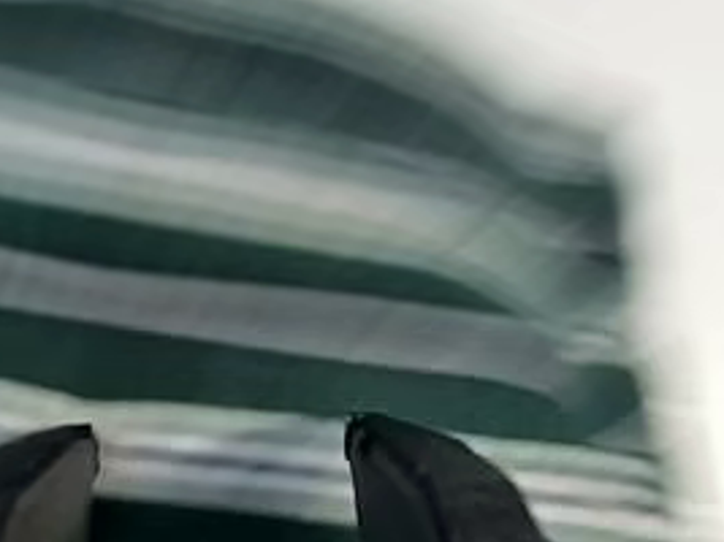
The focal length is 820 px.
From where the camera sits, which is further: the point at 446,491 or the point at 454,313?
the point at 454,313

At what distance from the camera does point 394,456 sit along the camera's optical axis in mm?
82

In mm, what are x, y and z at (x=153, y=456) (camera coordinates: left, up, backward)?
(27, -24, -104)

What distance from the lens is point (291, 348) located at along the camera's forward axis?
0.408 ft

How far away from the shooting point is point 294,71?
6.02 inches

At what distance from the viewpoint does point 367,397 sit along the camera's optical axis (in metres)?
0.127

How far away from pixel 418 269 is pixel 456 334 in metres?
0.013

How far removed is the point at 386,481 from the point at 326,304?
0.054 m

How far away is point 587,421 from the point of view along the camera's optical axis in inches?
5.90

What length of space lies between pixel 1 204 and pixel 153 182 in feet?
0.078

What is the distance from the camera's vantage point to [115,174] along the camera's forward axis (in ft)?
0.403

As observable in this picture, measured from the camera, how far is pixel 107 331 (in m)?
0.110

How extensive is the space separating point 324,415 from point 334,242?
0.032 metres

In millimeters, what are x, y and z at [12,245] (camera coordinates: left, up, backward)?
(48, 4, -109)

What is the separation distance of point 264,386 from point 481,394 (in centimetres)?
4.1

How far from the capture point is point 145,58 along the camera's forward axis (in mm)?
137

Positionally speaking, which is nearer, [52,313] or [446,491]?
[446,491]

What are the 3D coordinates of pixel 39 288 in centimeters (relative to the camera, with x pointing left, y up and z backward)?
(4.4, -0.2, -10.8)

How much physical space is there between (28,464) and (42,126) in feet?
0.210

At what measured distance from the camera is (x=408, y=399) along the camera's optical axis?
0.131m
